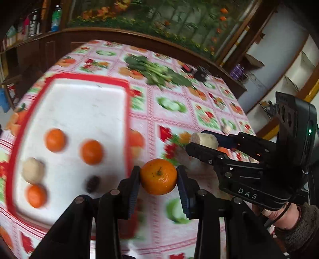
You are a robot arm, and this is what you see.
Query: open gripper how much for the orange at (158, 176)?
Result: 1.3 in.
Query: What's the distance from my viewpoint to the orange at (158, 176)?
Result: 3.9 in.
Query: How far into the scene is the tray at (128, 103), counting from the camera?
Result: 8.8 in.
